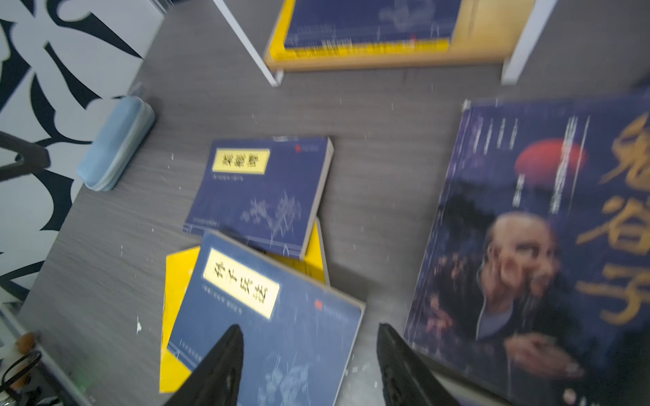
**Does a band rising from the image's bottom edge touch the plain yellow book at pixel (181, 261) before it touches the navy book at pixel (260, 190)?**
Yes.

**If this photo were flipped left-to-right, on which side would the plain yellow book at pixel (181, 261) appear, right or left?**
Right.

